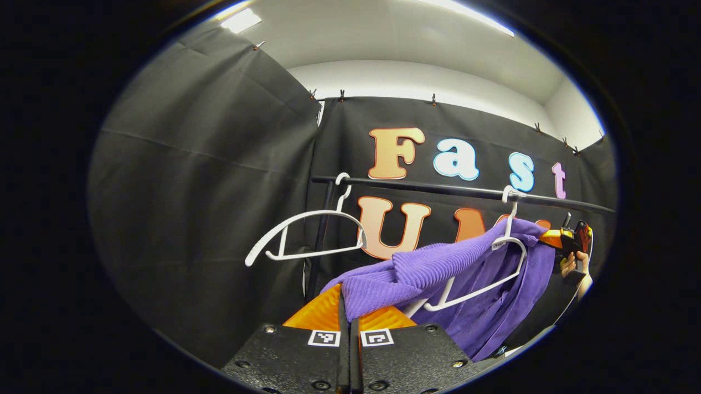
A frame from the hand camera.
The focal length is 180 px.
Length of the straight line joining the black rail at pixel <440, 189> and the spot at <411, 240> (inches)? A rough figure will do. 19
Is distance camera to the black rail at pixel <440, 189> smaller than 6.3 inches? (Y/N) N
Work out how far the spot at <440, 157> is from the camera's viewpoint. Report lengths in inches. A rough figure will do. 31
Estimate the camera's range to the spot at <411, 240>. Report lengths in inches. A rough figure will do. 27
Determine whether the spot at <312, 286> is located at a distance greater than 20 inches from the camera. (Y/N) N
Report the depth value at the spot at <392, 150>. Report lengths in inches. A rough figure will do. 35
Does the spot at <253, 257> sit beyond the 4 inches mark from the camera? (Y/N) Y
